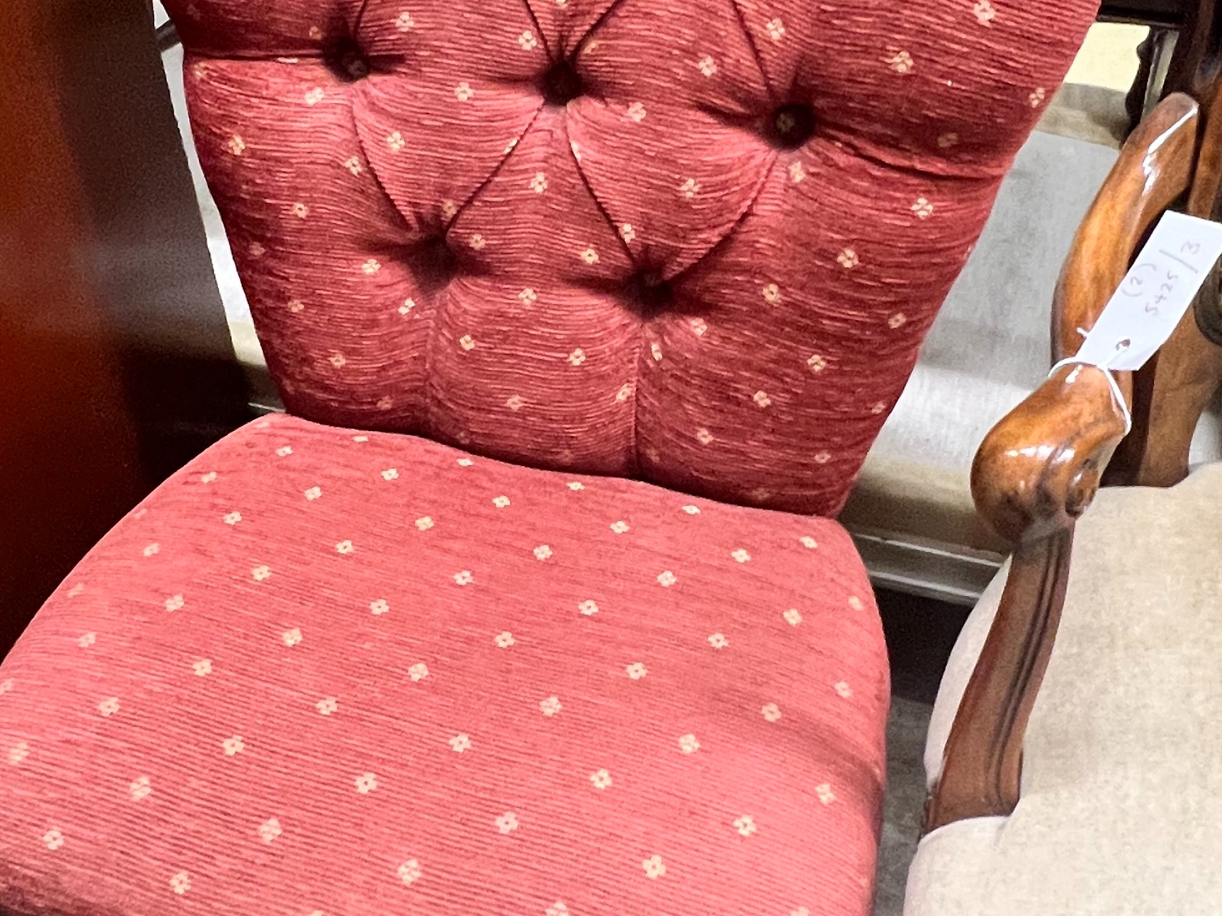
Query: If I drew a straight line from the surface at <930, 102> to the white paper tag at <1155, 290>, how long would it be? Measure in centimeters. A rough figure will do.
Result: 16
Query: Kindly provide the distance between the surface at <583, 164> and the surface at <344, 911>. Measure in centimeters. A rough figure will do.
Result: 46
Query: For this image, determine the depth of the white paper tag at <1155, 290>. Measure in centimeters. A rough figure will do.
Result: 91
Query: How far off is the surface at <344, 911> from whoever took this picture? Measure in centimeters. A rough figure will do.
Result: 91
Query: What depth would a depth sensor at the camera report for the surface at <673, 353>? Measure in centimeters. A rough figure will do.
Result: 108
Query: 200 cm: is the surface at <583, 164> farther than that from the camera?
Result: No.
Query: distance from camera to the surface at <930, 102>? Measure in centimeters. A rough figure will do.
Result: 94
